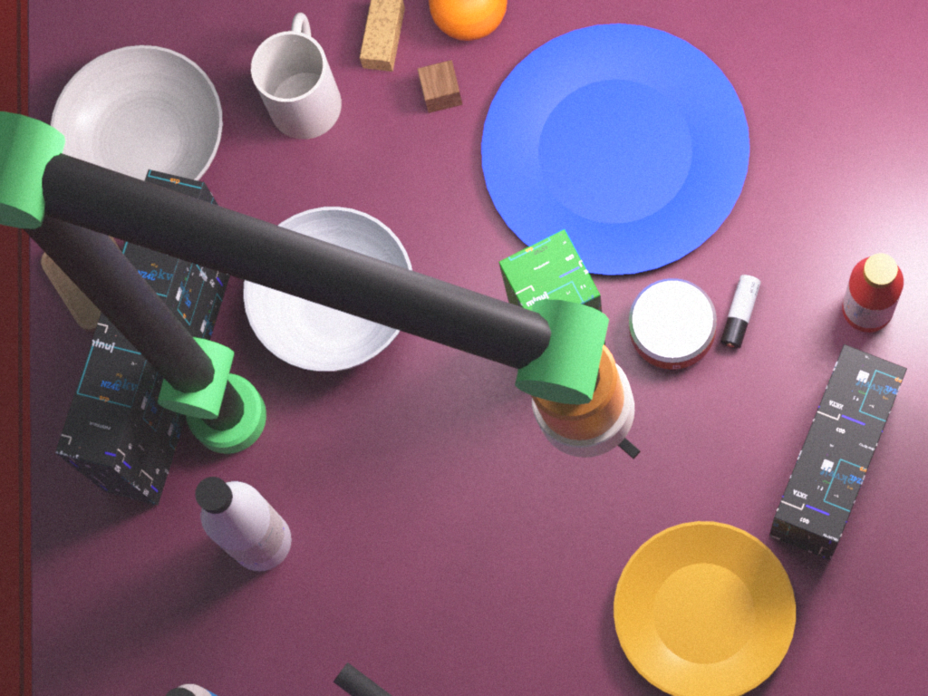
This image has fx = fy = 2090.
how far is the surface at column 81, row 427 from the plate at pixel column 704, row 610 in real life
I need it in m. A rough figure will do.
Measured in 3D, the distance from the plate at pixel column 704, row 610 to the surface at column 81, row 427 is 0.6 m.
how far is the block at pixel column 439, row 86 from the box at pixel column 837, row 452 in real life
I need it in m. A rough figure will do.
Measured in 3D, the distance from the box at pixel column 837, row 452 to the block at pixel column 439, row 86 is 0.6 m.
how far is the surface at column 659, row 111 from the bowl at pixel column 141, row 113 in real life
I need it in m. A rough figure will do.
Measured in 3D, the distance from the bowl at pixel column 141, row 113 to the surface at column 659, row 111 is 0.5 m.
how far is the surface at column 753, row 516 from the surface at column 149, row 77 in real life
I need it in m. A rough figure will do.
Measured in 3D, the distance from the surface at column 149, row 77 to the surface at column 753, row 516 is 0.8 m.
how far is the surface at column 381, row 66 from the surface at column 678, row 694 in real life
I need it in m. A rough figure will do.
Measured in 3D, the distance from the surface at column 678, row 694 to the surface at column 381, row 66 is 0.7 m.
For this image, determine the depth of the surface at column 381, row 66. I need it in m. A rough figure will do.
The distance from the camera to the surface at column 381, row 66 is 2.2 m.
Tell me the distance from the camera to the plate at pixel column 704, row 610. I need it in m. A rough figure will do.
The distance between the lens and the plate at pixel column 704, row 610 is 2.0 m.
